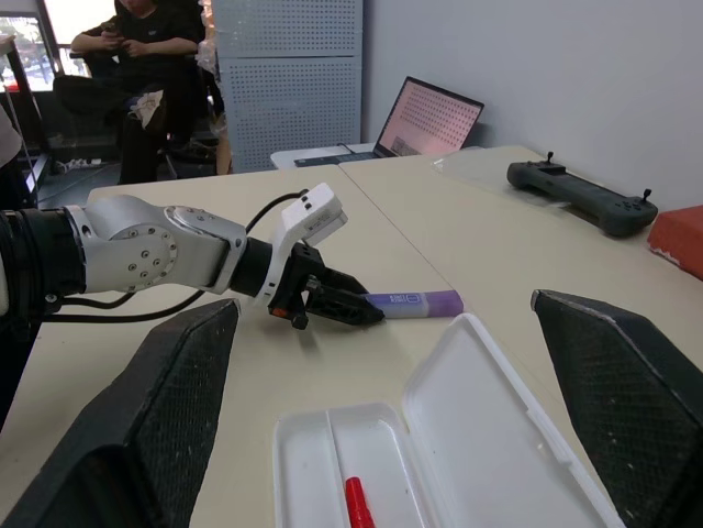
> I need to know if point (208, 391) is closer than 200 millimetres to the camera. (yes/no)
yes
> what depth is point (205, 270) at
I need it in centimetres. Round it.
34 centimetres, roughly.
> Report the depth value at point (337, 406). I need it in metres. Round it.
It's 0.32 metres away.
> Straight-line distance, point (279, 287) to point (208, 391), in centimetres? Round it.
I'd say 28 centimetres.
